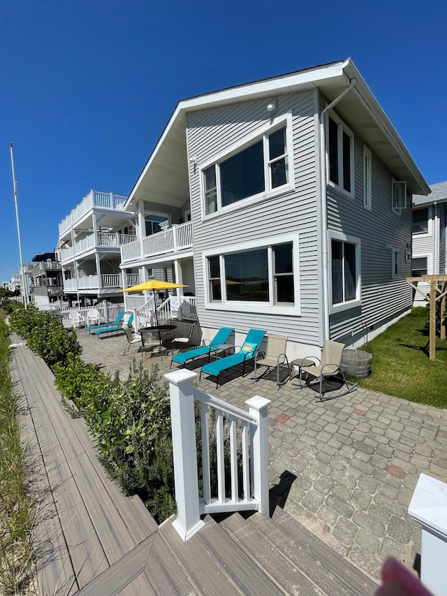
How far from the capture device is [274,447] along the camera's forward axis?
3.76 m

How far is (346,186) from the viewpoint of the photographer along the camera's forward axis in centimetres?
743

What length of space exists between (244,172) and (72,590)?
27.6ft

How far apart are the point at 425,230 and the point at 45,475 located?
20.2 m

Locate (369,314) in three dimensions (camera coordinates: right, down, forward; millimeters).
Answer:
(5062, 583, 8812)

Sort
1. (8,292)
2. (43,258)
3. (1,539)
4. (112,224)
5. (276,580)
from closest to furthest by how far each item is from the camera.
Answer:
(276,580)
(1,539)
(112,224)
(43,258)
(8,292)

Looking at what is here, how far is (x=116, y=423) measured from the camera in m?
2.51

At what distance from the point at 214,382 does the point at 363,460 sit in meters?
3.63

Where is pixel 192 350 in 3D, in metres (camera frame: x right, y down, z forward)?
(-0.93, 1.58, 7.62)

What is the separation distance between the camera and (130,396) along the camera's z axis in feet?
8.89

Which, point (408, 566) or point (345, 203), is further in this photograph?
point (345, 203)

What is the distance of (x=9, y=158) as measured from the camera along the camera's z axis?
2006cm

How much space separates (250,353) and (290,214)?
3.81 m

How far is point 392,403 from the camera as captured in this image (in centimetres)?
486

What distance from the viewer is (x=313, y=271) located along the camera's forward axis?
6.21 m

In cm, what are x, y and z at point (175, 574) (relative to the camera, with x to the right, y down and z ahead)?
(-32, 184, 169)

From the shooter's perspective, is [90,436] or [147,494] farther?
[90,436]

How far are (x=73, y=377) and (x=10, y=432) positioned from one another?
1055 mm

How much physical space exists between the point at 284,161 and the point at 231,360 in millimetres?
5364

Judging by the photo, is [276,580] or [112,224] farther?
[112,224]

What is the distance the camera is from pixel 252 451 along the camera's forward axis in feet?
8.33

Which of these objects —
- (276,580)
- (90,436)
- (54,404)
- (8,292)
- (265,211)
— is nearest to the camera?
(276,580)

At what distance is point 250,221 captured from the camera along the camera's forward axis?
7422 millimetres
